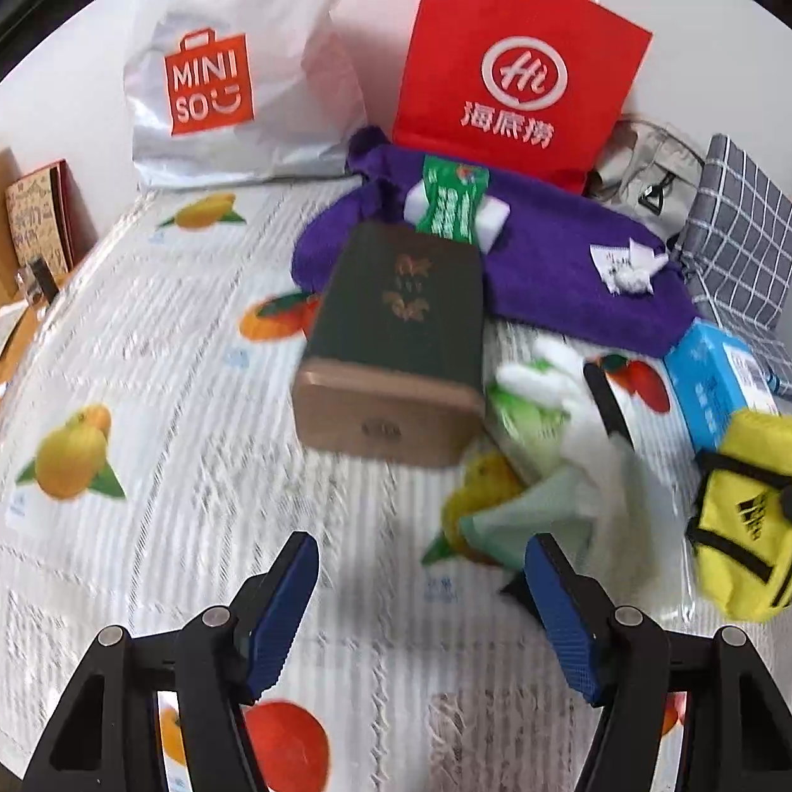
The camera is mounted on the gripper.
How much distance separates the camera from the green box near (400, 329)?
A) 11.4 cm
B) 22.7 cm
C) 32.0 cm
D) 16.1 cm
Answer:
D) 16.1 cm
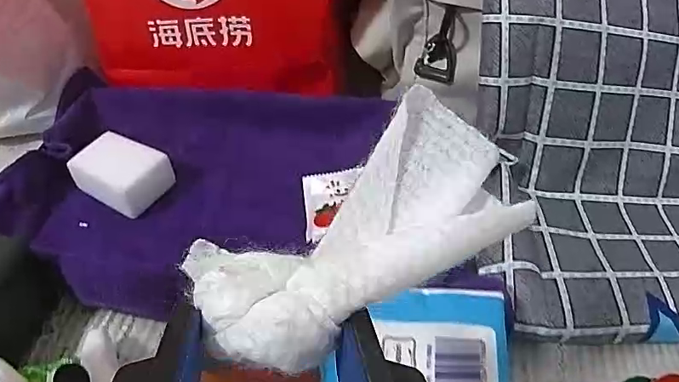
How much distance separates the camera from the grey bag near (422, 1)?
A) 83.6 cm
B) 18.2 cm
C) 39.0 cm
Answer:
C) 39.0 cm
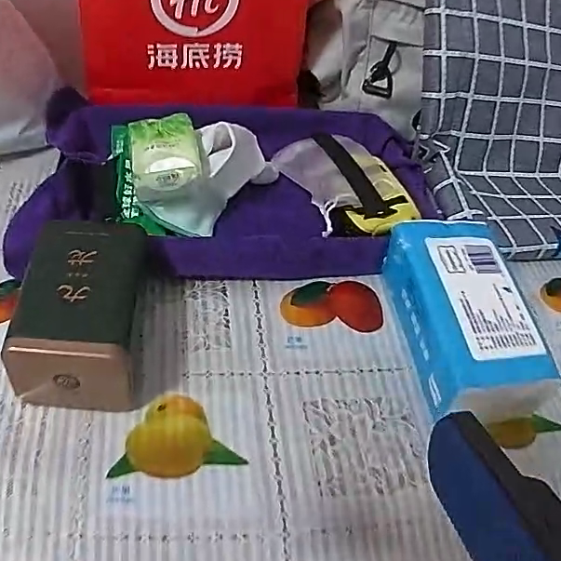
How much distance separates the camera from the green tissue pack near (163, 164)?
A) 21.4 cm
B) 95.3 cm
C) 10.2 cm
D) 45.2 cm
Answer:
D) 45.2 cm
